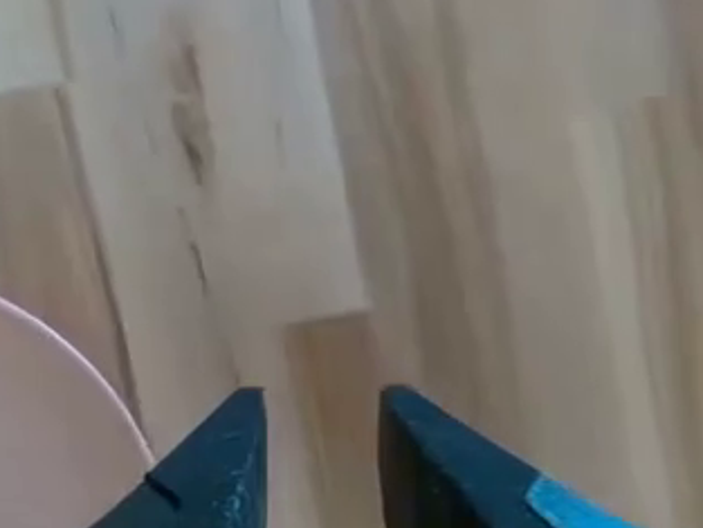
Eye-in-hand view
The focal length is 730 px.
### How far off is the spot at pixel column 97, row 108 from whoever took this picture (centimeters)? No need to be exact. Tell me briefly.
Roughly 26 cm from the viewpoint.

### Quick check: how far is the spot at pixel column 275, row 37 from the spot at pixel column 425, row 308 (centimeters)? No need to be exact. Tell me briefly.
Approximately 11 cm.

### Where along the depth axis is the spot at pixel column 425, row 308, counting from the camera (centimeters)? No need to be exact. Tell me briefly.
The camera is 27 cm from the spot at pixel column 425, row 308.

